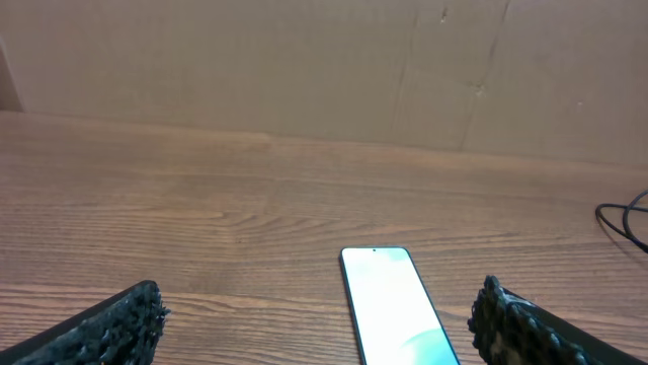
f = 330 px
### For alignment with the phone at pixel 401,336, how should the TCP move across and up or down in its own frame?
right: 6.4 cm and down: 15.9 cm

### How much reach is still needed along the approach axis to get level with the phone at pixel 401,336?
11.7 cm

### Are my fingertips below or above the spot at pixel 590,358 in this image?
above

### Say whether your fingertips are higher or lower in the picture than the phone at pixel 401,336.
higher

